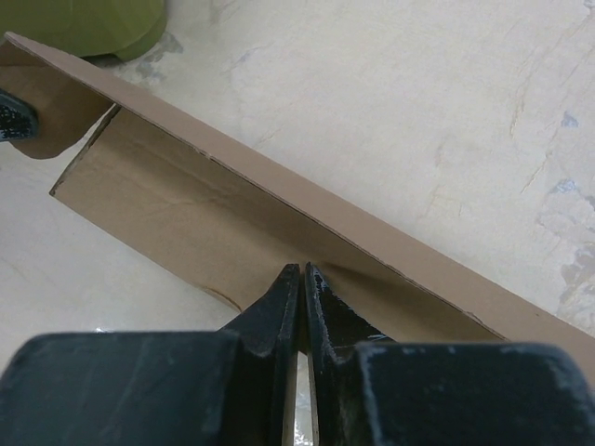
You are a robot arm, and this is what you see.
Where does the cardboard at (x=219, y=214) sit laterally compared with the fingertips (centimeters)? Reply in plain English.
The left-right offset of the cardboard at (x=219, y=214) with respect to the end effector is 3.5 centimeters left.
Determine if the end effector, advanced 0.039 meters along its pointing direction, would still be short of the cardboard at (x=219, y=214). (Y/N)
N.
